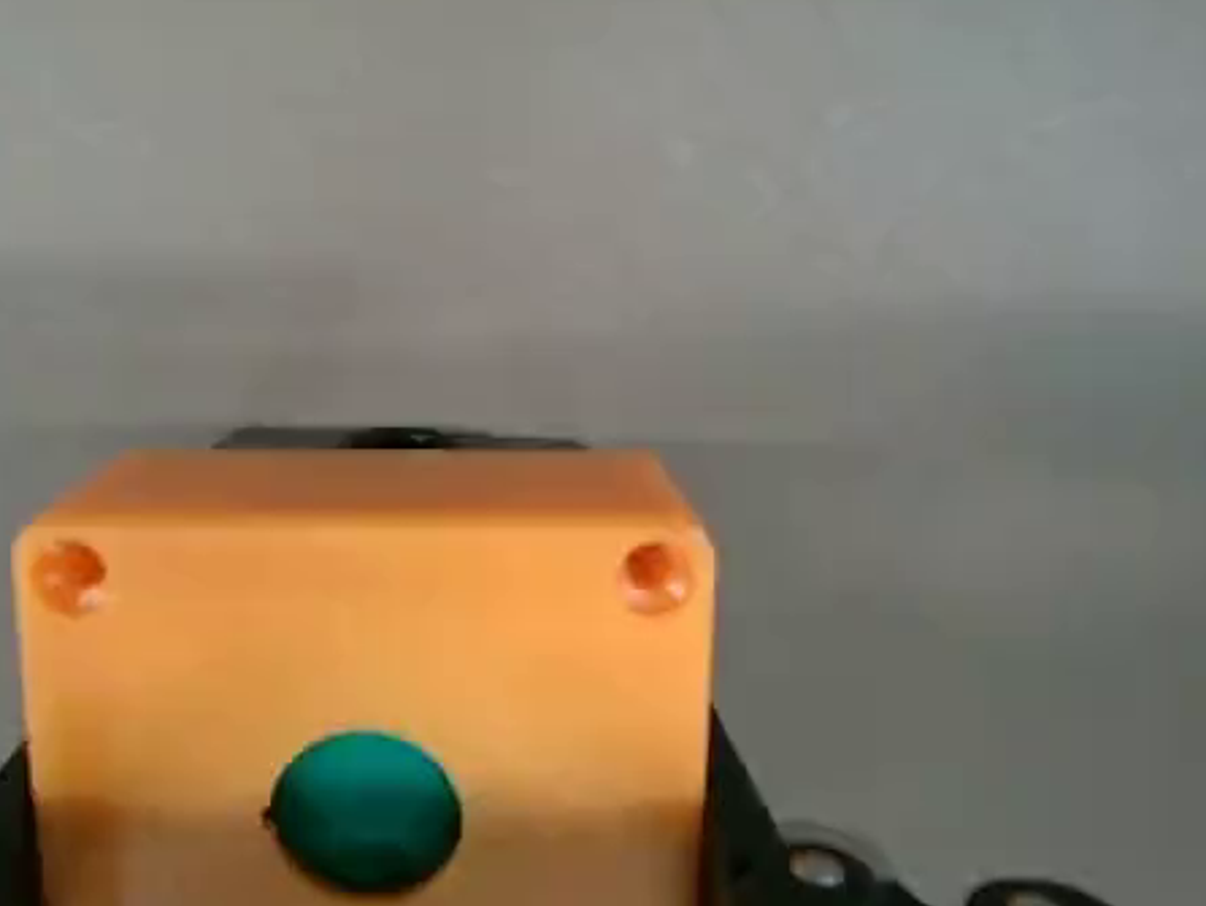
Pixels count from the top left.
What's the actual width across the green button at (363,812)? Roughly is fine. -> ~2 centimeters.
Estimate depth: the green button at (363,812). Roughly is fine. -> ~12 centimeters.
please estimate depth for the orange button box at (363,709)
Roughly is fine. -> ~12 centimeters.
